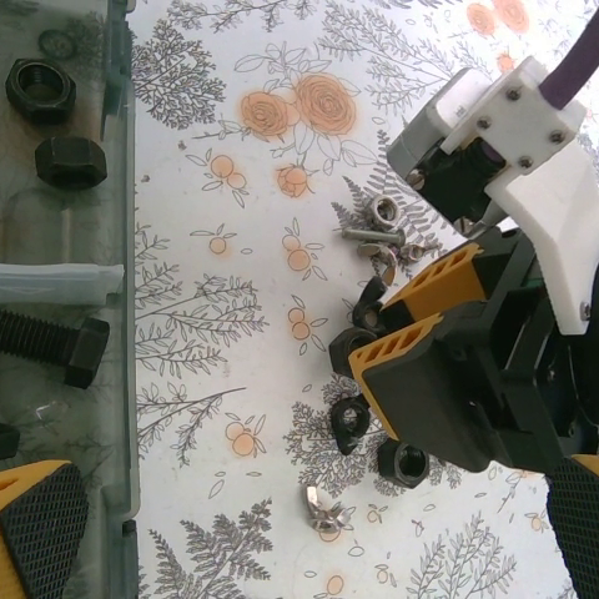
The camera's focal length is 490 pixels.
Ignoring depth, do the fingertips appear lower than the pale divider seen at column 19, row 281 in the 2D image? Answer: Yes.
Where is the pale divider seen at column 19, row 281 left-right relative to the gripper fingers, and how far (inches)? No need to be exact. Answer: 4 inches left.
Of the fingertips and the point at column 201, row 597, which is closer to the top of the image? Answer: The fingertips.
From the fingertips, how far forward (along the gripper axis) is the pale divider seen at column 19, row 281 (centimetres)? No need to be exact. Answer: Approximately 8 centimetres.
